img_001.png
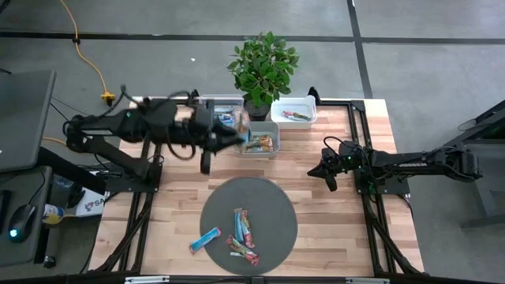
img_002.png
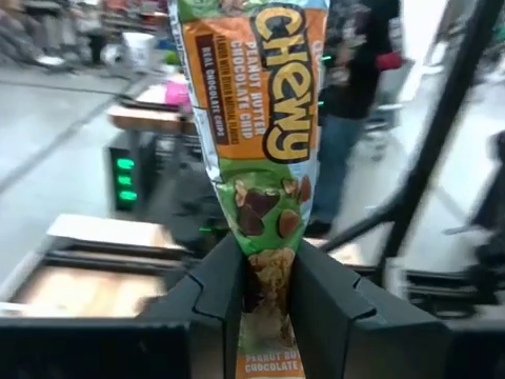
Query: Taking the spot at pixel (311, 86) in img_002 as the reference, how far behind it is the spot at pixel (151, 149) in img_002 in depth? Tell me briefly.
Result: Around 94.6 in, I think.
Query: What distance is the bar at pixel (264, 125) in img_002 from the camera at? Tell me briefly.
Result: 3.1 in.
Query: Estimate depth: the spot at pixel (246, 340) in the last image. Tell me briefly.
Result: 3.8 in or so.
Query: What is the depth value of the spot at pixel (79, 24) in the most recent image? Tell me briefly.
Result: Roughly 203.4 in from the viewpoint.
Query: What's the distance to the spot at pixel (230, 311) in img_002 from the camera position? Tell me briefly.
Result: It's roughly 2.6 in from the lens.
